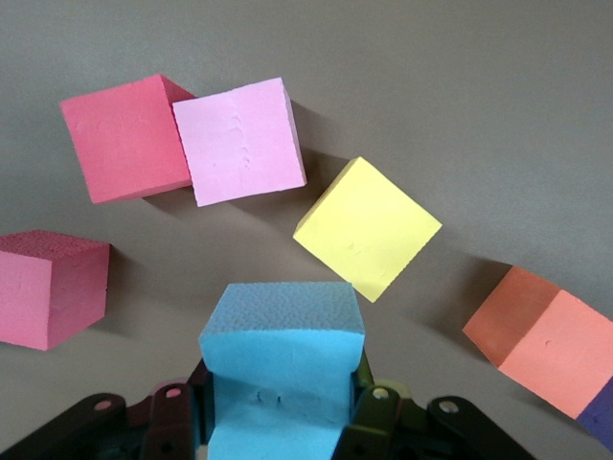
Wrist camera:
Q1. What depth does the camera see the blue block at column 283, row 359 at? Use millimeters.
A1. 128

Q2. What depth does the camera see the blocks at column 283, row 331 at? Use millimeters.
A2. 126

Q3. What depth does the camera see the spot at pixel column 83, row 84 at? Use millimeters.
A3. 264

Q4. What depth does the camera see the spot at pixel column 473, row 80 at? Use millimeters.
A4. 254

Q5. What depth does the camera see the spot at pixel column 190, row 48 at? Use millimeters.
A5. 257

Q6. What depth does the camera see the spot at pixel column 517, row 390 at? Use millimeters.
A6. 289

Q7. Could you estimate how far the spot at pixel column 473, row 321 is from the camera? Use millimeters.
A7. 275

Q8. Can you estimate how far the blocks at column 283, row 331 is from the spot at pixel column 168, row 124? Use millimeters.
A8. 143

